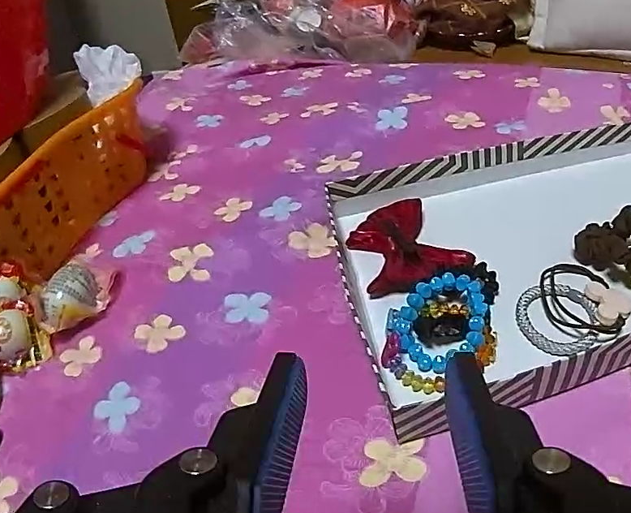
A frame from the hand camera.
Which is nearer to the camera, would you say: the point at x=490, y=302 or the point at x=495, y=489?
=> The point at x=495, y=489.
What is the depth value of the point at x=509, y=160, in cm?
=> 41.5 centimeters or so.
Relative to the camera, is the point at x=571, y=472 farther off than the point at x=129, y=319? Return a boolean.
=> false
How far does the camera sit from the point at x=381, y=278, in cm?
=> Somewhere near 33.9 centimeters.
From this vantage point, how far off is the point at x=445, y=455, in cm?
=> The depth is 24.8 centimeters.
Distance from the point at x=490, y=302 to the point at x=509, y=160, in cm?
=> Estimated: 16.2 centimeters.
